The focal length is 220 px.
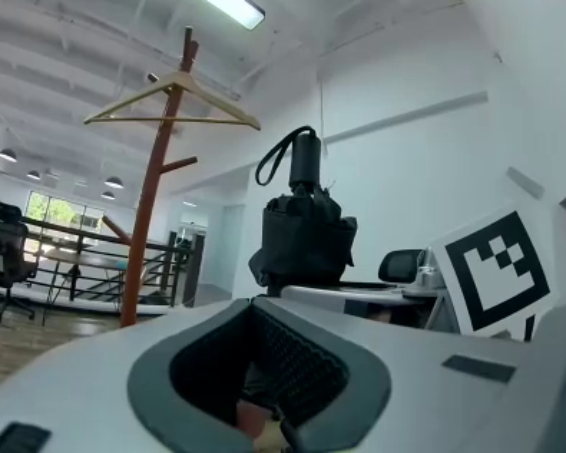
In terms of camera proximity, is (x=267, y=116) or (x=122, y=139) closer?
(x=267, y=116)

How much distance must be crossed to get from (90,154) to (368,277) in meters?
5.52

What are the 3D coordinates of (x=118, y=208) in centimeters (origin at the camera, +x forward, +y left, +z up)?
(388.3, 358.4, 31.1)

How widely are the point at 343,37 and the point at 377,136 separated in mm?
1226

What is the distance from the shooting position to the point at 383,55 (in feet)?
4.78

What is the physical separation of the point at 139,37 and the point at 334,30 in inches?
86.74

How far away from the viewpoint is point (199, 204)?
4.18 metres

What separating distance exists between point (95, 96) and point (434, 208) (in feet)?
16.65

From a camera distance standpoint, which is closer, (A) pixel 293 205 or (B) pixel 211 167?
(A) pixel 293 205

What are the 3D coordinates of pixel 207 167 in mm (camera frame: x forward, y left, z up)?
(3170, 1189, 936)

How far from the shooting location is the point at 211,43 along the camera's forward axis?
6.362 feet

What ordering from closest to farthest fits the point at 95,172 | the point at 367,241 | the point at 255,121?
the point at 255,121
the point at 367,241
the point at 95,172

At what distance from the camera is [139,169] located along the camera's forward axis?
13.419 ft

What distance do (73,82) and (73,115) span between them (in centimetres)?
90.9

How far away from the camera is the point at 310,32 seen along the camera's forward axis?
5.684ft

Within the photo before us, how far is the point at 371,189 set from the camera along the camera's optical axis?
4.958 feet

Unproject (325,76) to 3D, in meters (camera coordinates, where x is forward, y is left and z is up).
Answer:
(1.841, -0.474, 1.448)

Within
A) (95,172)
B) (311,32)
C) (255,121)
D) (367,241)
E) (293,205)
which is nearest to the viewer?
(293,205)

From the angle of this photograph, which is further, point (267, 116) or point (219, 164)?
point (219, 164)

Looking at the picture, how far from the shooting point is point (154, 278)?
3.19 metres

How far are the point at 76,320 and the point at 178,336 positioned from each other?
2.96 metres

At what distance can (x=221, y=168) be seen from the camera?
283.6 centimetres

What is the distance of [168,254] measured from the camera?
310.1cm
